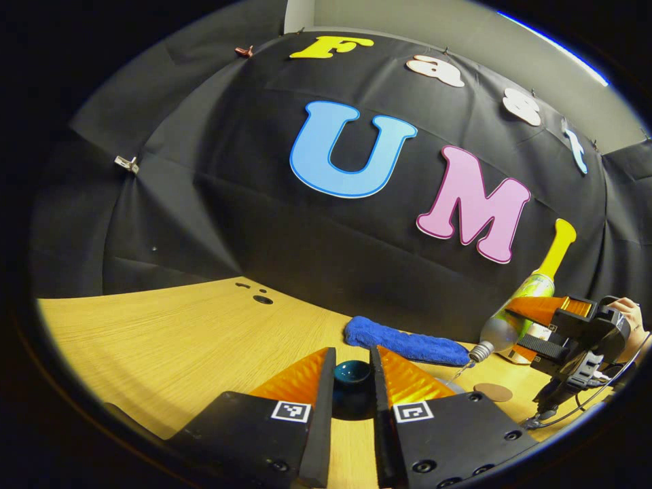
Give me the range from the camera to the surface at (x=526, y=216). ~47 centimetres
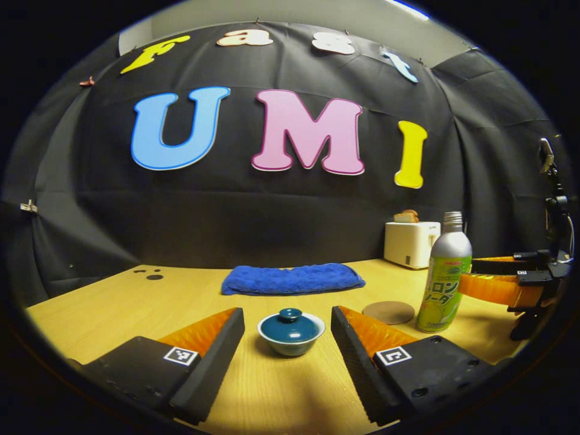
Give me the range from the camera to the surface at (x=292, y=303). ~33 centimetres
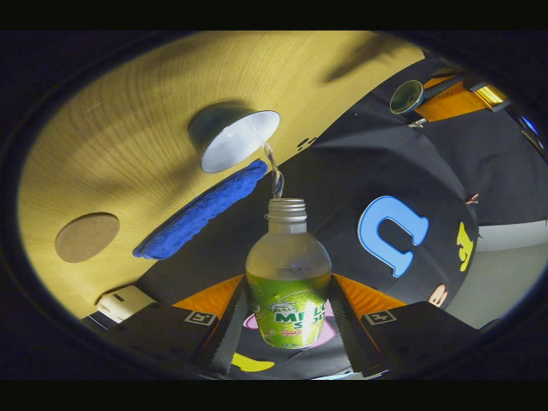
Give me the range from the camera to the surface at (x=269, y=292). ~11 centimetres
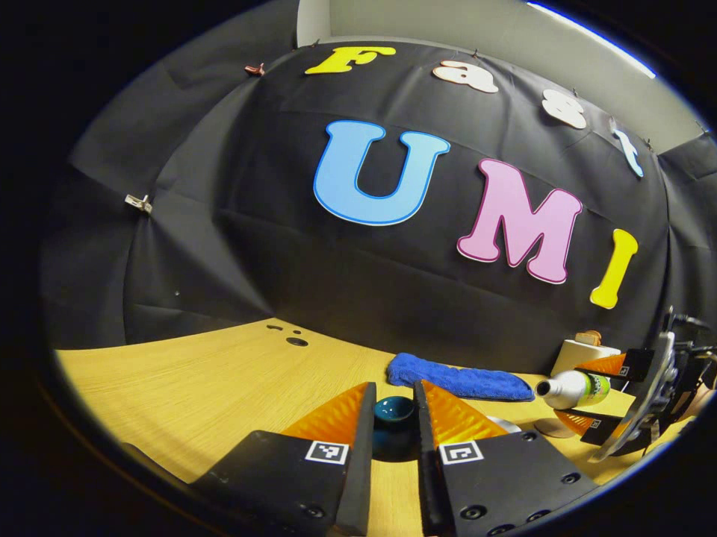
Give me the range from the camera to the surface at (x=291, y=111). ~56 centimetres
